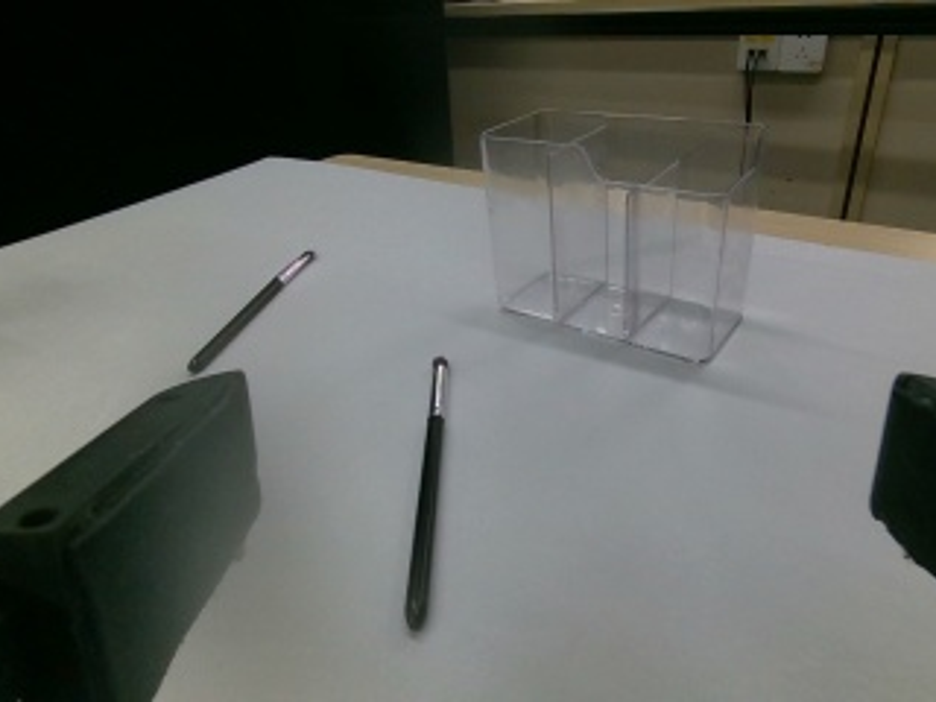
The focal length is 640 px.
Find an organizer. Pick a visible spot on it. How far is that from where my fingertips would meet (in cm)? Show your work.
Where the fingertips would meet: at (555, 386), depth ≈ 11.2 cm
Organizer: at (621, 229), depth ≈ 29.5 cm
Forward = object depth - fingertip depth = 29.5 - 11.2 = 18.3 cm
Right of the fingertips ≈ 4.5 cm
Down from the fingertips ≈ -6.2 cm
Total distance = sqrt(forward^2 + right^2 + down^2) = sqrt(18.3^2 + 4.5^2 + (-6.2)^2) = 19.8 cm
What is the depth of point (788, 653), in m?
0.18
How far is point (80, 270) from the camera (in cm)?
48.0
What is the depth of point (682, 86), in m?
1.47
